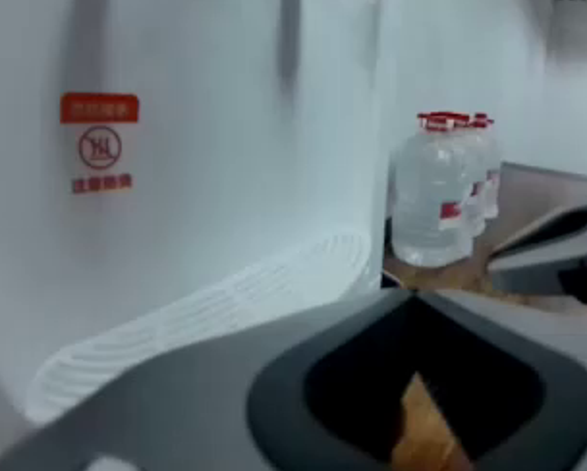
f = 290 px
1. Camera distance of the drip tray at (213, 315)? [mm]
164
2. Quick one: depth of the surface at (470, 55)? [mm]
1066
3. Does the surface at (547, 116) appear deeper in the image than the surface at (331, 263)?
yes
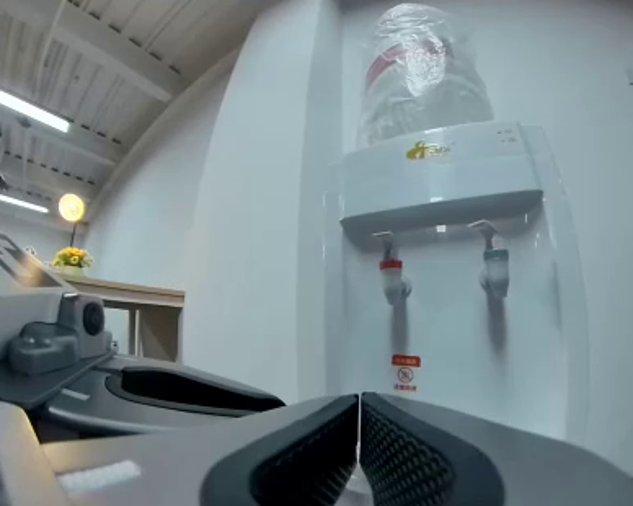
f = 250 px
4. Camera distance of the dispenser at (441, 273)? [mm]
259
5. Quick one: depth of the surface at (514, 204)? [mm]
216
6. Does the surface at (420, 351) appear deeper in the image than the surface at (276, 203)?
no
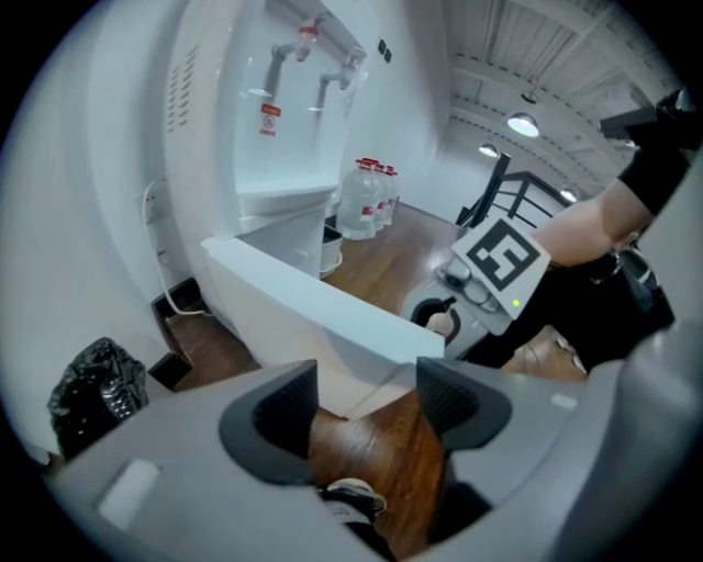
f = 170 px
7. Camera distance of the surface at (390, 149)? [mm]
1340
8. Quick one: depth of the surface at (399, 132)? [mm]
1298
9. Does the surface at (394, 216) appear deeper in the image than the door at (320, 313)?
yes
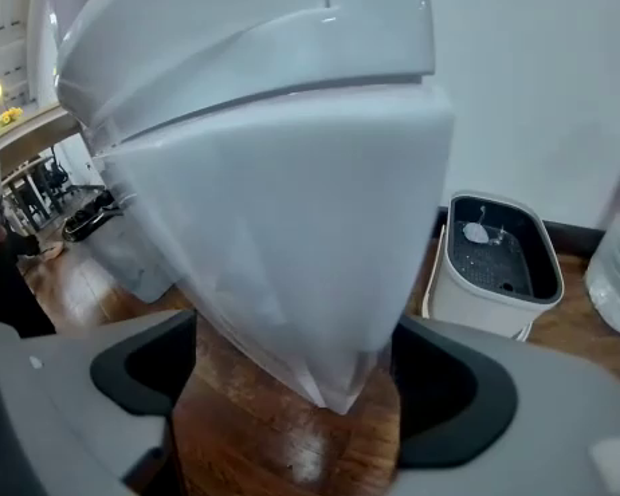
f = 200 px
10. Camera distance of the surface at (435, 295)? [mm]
264
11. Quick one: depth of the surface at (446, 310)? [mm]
251
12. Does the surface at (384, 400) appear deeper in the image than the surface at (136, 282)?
no
